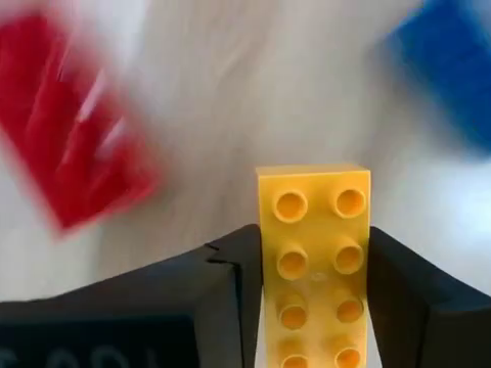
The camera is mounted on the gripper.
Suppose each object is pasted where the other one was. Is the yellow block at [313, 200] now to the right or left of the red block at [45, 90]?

Left.

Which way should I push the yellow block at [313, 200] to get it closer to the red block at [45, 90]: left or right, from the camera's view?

Left.

